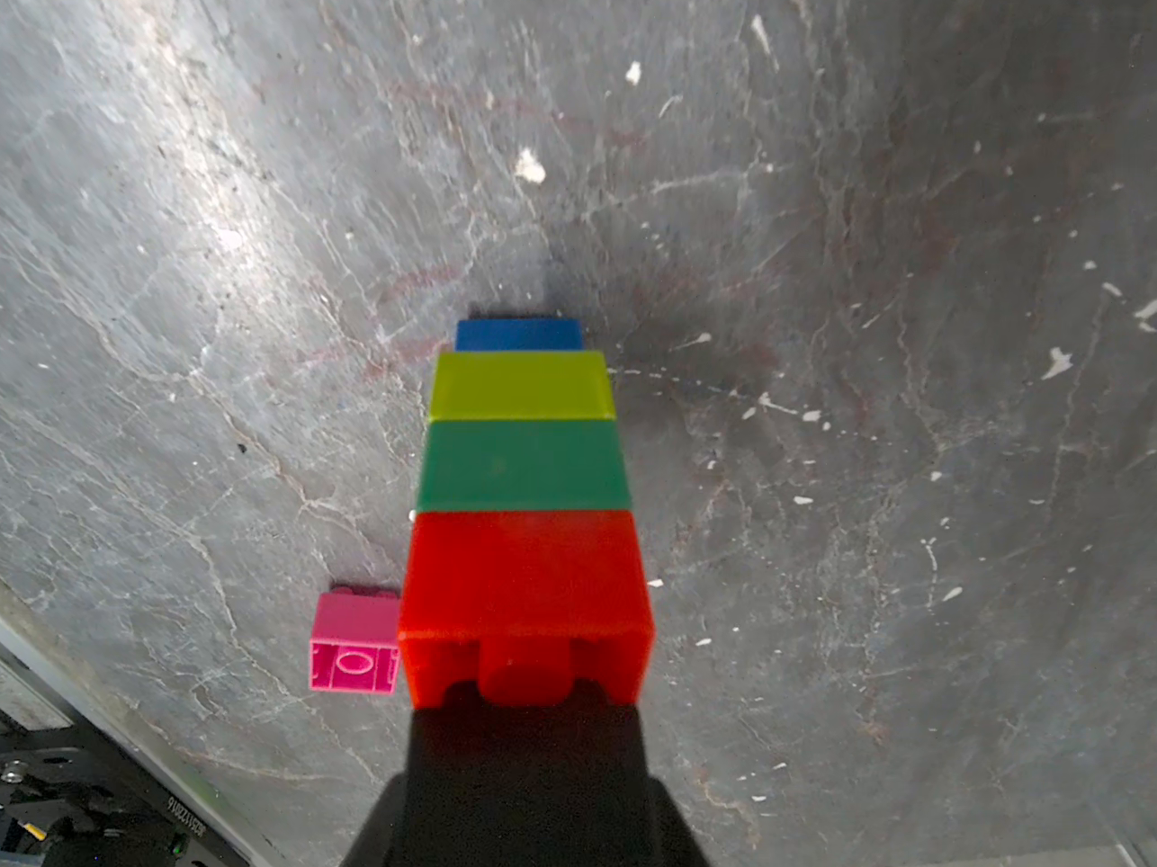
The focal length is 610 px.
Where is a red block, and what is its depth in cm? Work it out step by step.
Pixel: (523, 602)
Edges: (400, 610), (648, 606)
Size in the image = sqrt((648 - 400)**2 + (610 - 606)**2) = 248 px
Real size ~ 3.2 cm
Depth = focal length * real size / size in the image = 610 * 3.2 / 248 = 7.9 cm
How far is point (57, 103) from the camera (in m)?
0.12
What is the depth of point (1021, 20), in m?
0.12
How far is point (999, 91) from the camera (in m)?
0.13
